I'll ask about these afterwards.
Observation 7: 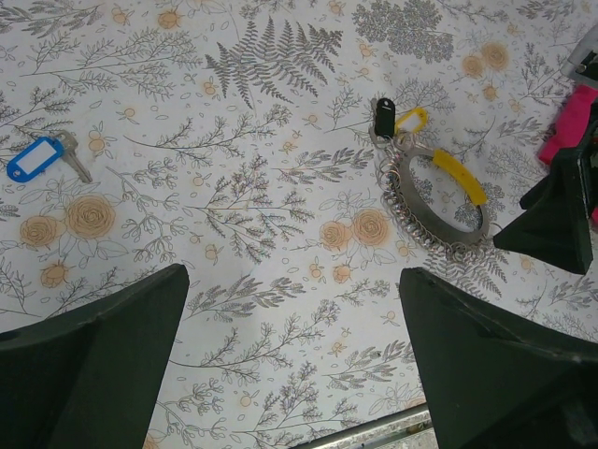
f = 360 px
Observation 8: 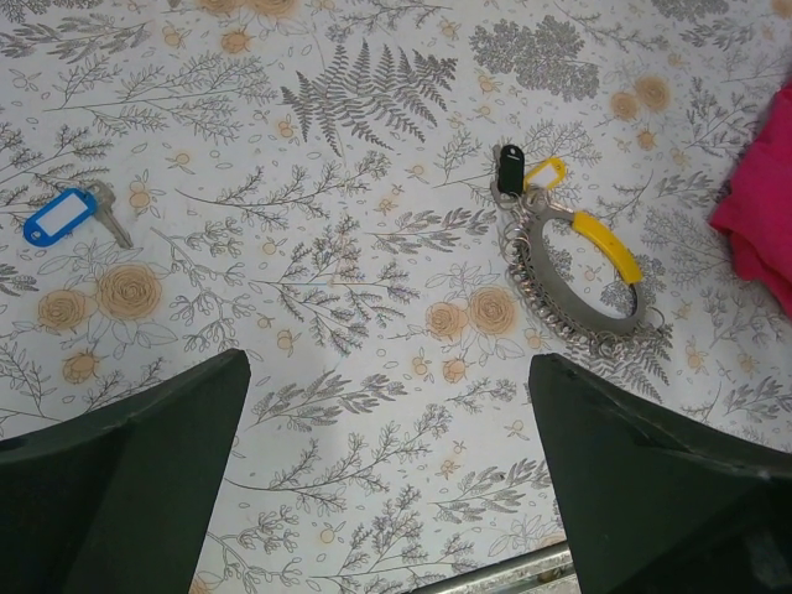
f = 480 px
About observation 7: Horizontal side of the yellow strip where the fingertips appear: left
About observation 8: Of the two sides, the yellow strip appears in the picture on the right.
